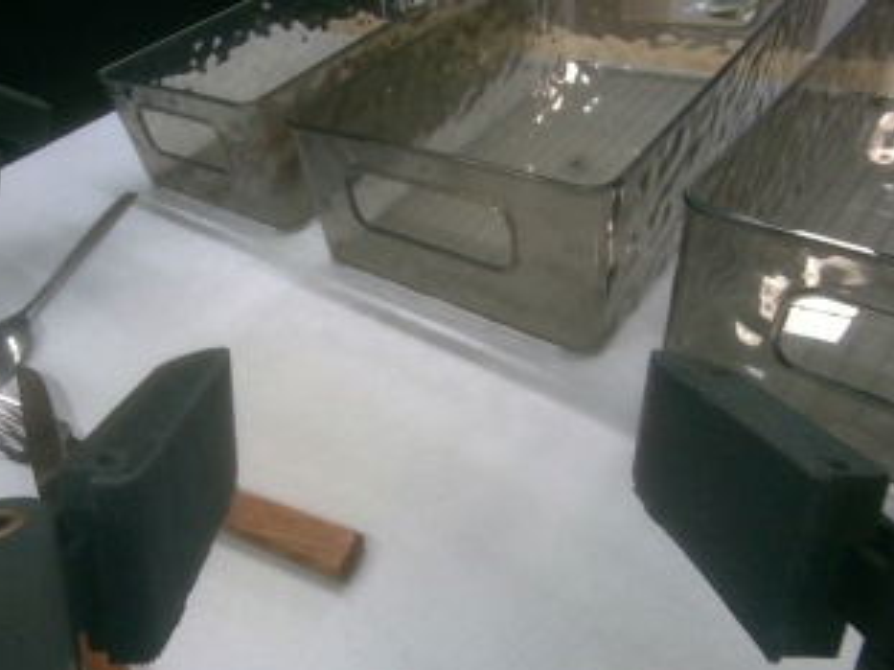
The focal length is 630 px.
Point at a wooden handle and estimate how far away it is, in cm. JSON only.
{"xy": [297, 536], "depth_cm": 20.3}
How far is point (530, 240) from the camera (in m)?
0.223
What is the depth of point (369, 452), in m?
0.234
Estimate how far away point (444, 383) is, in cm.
25.2
